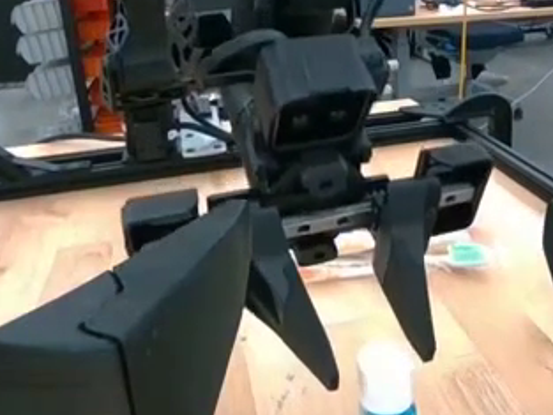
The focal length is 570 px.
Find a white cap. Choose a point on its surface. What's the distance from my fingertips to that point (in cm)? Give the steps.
Where the fingertips would meet: at (394, 223), depth ≈ 10.9 cm
White cap: at (384, 361), depth ≈ 22.7 cm
Ahead = object depth − fingertip depth = 22.7 − 10.9 = 11.8 cm
Right of the fingertips ≈ 0.8 cm
Down from the fingertips ≈ 7.5 cm
Total distance = √(ahead² + right² + down²) = √(11.8² + 0.8² + 7.5²) = 14.0 cm
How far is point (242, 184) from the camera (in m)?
0.620
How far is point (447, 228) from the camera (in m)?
0.322
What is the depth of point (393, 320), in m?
0.391
